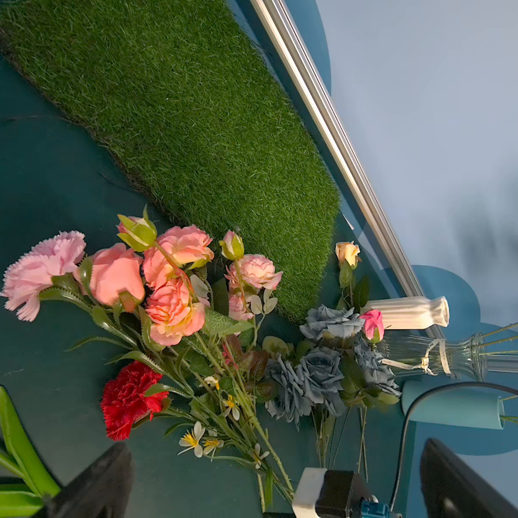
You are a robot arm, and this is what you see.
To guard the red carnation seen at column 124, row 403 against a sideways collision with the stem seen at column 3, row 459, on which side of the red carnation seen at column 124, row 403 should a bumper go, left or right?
Left
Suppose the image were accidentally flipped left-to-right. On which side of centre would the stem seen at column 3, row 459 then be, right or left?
Right
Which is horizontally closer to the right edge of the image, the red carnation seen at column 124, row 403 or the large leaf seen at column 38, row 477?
The red carnation
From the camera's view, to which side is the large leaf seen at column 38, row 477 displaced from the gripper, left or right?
Left
